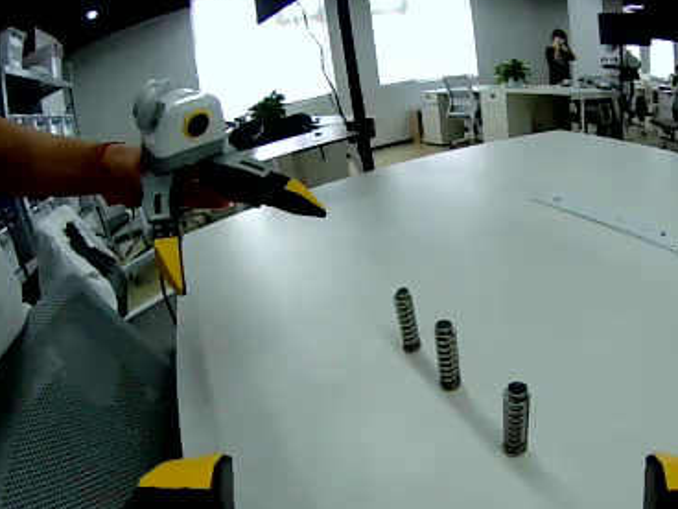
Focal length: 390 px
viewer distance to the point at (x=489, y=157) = 89 centimetres.
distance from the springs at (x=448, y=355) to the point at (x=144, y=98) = 33 centimetres.
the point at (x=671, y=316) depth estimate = 26 centimetres.
